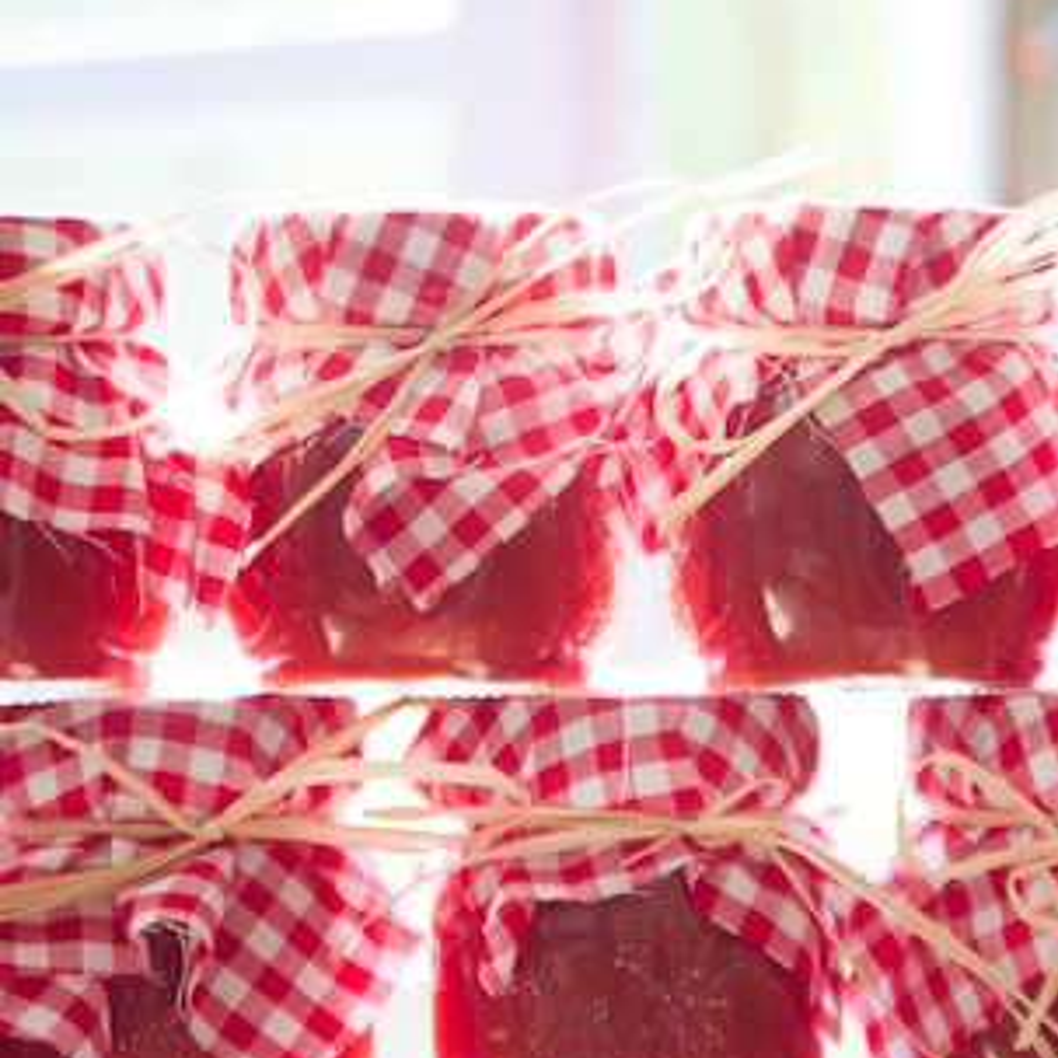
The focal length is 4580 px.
What is the depth value of the glass jar at (871, 445)? In centimeters, please.

Roughly 73.2cm.

Based on this photo, what's the distance between the glass jar at (871, 445) and the straw-colored twine at (731, 832)? In centimeters, please.

Roughly 6.6cm.

From the viewpoint of this shot, is pixel (728, 347) under 200cm away? Return a boolean.

True

Determine the distance from pixel (246, 752) to pixel (728, 347). In centimeters, please.

Roughly 10.2cm.

How far does the straw-colored twine at (731, 832) lie from the point of view of this shot? In centimeters, please.

Roughly 72.4cm.

